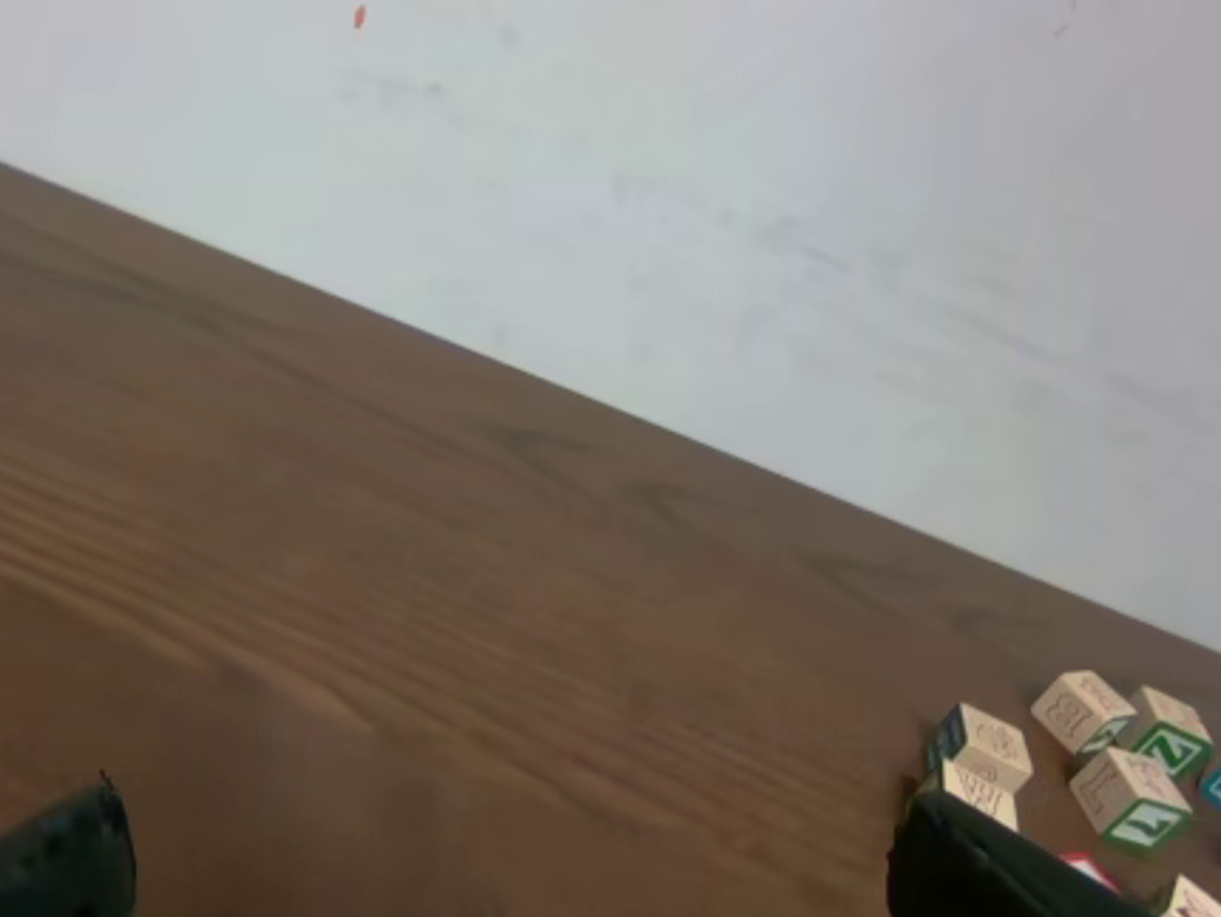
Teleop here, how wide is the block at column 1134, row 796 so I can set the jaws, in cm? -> 3.9 centimetres
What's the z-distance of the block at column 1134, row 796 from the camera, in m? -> 0.403 metres
